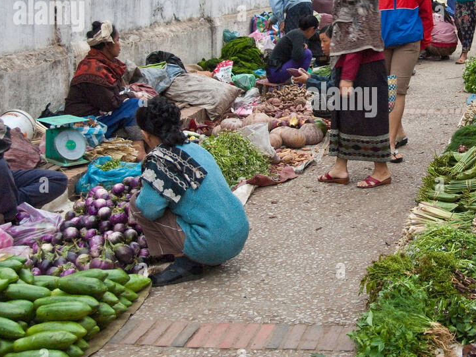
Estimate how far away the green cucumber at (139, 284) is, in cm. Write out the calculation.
Edge pixels: (124, 284), (150, 284)
True span ≈ 16.2 cm
Span in the image = 150 - 124 = 26 px
Focal length ≈ 750 px
Depth = focal length × true span / span in the image = 750 × 16.2 / 26 = 467.3 cm
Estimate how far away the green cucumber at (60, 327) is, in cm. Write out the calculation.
Edge pixels: (27, 328), (86, 333)
True span ≈ 30.8 cm
Span in the image = √((86 - 27)² + (333 - 328)²) = 59 px
Depth = focal length × true span / span in the image = 750 × 30.8 / 59 = 391.5 cm
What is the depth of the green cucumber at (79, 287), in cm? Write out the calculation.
Edge pixels: (57, 281), (107, 289)
True span ≈ 28.2 cm
Span in the image = √((107 - 57)² + (289 - 281)²) = 51 px
Depth = focal length × true span / span in the image = 750 × 28.2 / 51 = 414.7 cm
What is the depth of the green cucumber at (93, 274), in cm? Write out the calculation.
Edge pixels: (78, 271), (106, 278)
True span ≈ 16.9 cm
Span in the image = √((106 - 78)² + (278 - 271)²) = 29 px
Depth = focal length × true span / span in the image = 750 × 16.9 / 29 = 437.1 cm
